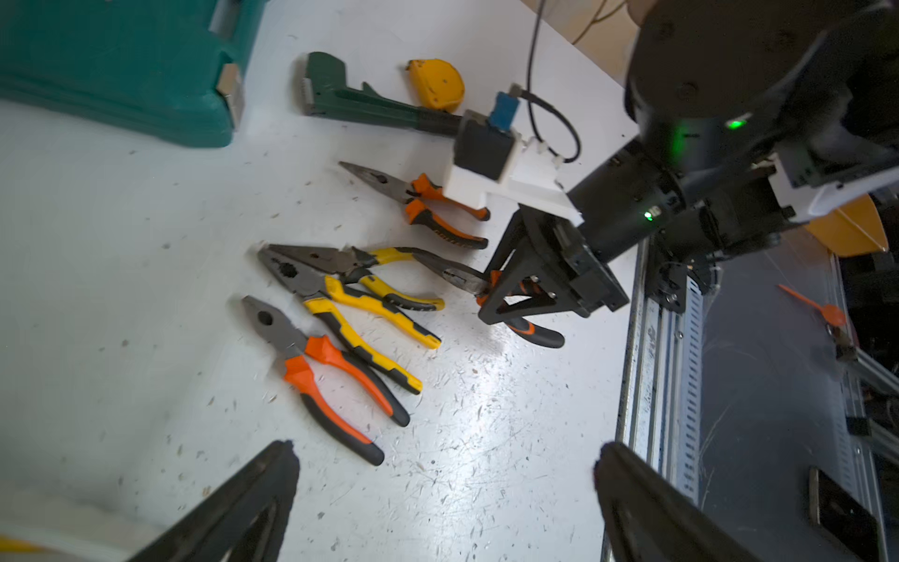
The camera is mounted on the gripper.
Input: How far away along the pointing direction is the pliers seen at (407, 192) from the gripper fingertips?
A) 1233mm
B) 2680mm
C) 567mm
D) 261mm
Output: D)
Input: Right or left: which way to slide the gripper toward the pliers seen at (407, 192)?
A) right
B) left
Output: B)
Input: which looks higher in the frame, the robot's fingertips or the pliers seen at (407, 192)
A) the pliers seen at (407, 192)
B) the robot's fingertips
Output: A)
